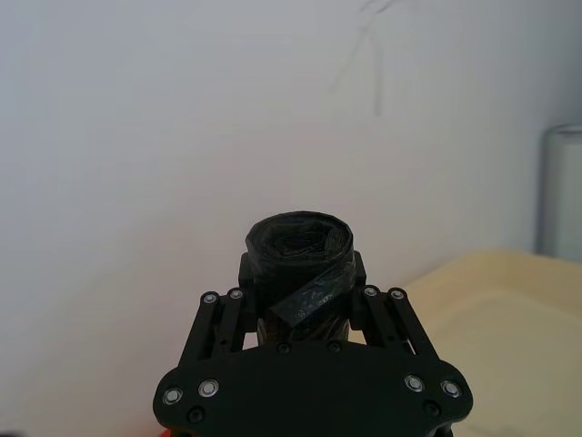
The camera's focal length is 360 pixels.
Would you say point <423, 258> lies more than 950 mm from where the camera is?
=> no
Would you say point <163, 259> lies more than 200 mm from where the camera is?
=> yes
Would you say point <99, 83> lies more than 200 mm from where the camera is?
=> yes
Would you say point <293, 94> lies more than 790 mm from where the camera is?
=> no
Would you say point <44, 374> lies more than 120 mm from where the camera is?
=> yes
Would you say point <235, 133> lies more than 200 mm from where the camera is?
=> yes
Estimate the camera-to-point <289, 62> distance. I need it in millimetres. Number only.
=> 352
